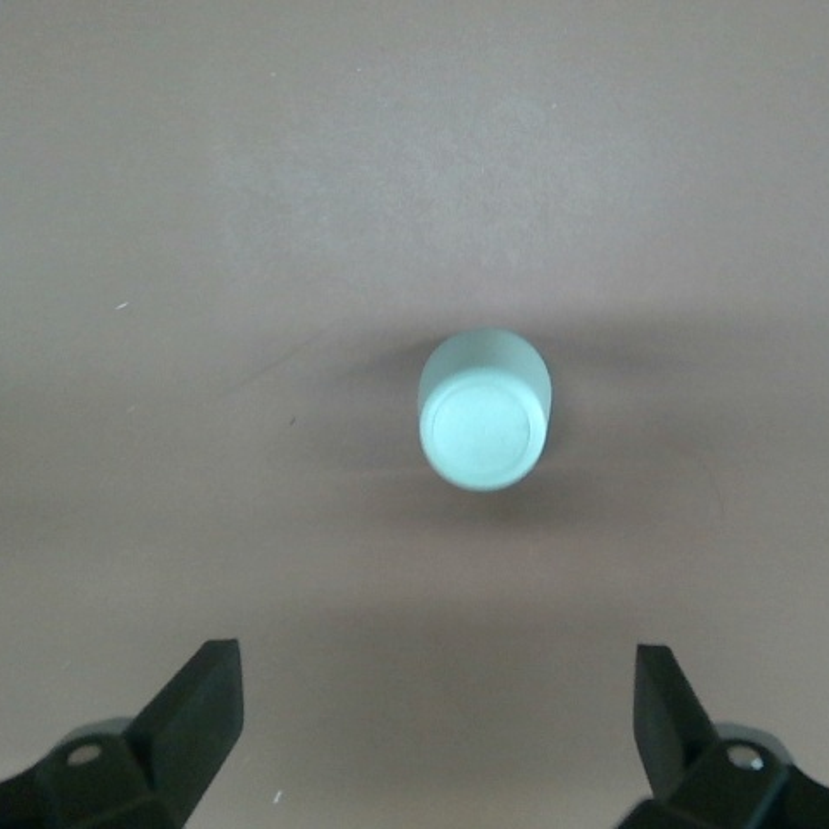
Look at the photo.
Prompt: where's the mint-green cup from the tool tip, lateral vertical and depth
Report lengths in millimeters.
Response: 9 millimetres right, 51 millimetres up, 142 millimetres forward

